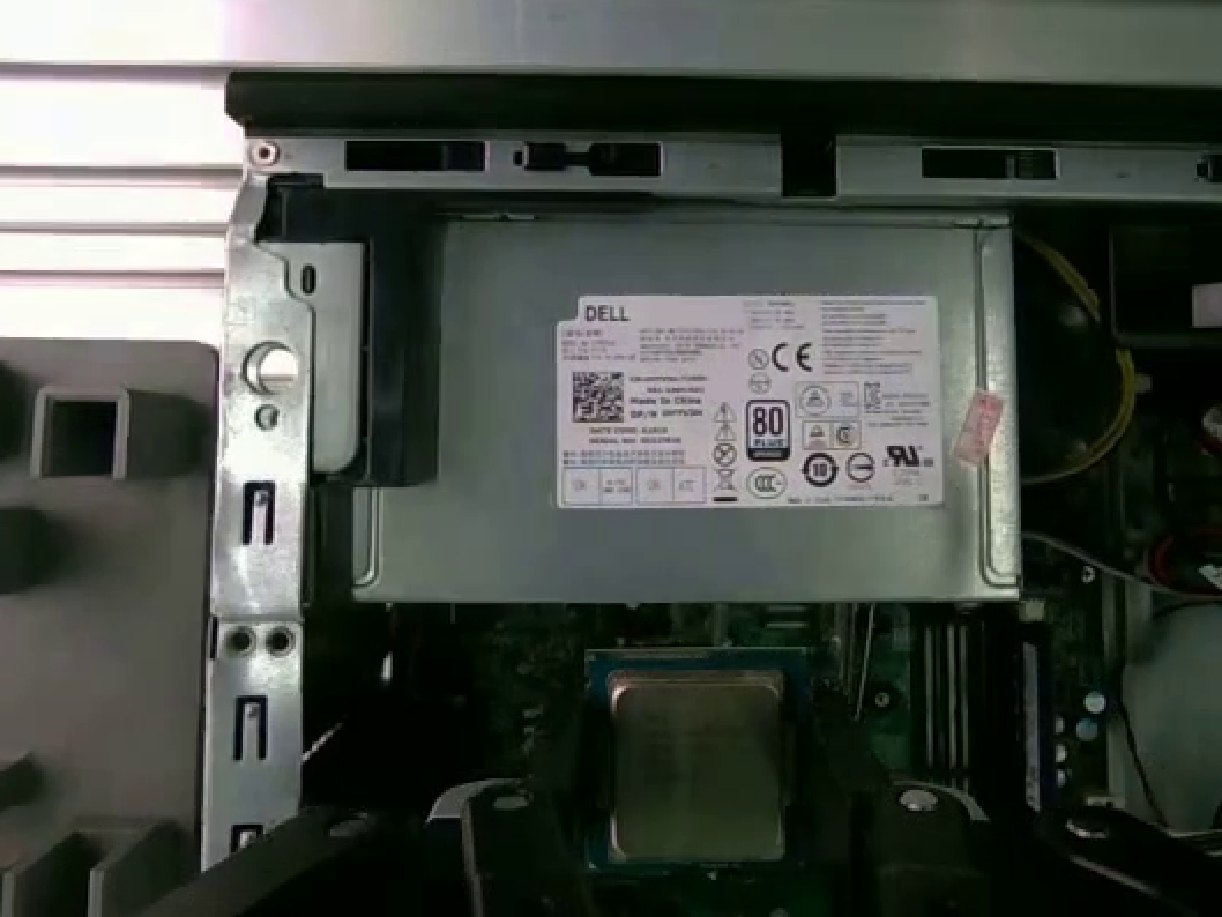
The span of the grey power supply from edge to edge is 78 mm.
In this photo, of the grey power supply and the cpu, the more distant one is the grey power supply.
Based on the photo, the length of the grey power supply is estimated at 116 mm.
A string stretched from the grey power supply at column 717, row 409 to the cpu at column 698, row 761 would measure 66 mm.
